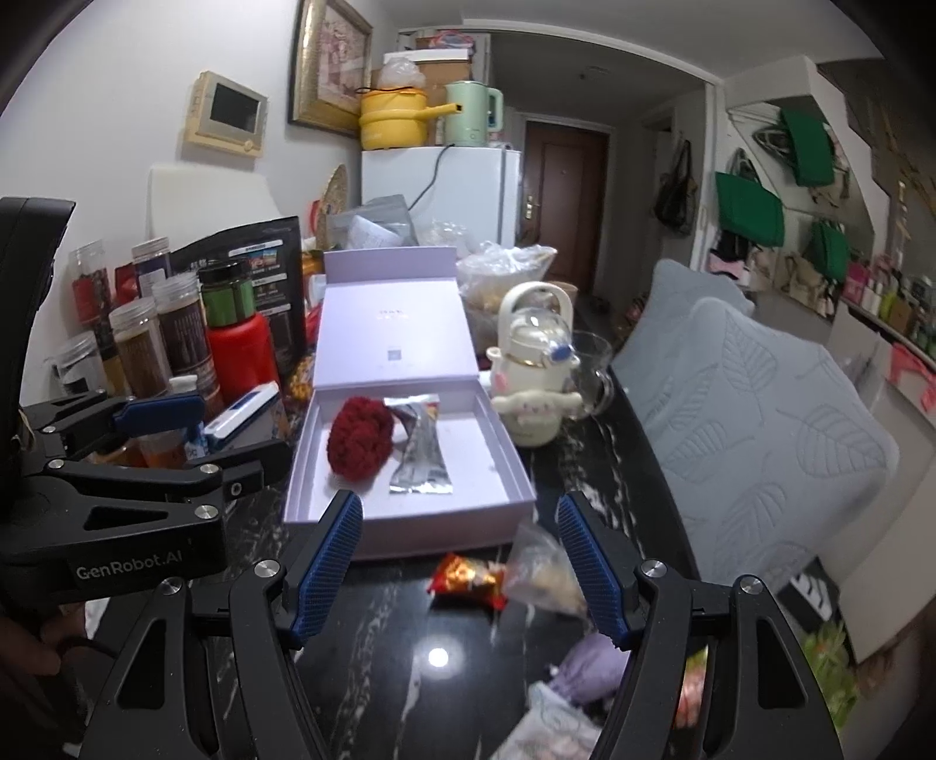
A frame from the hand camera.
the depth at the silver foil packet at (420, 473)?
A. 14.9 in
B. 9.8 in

A

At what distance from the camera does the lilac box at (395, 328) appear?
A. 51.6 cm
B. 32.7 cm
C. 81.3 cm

A

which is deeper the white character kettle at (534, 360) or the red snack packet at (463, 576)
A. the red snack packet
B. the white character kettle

B

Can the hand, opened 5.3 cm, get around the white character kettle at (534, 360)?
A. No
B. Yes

A

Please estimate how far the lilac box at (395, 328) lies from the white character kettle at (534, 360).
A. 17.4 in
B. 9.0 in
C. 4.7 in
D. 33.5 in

B

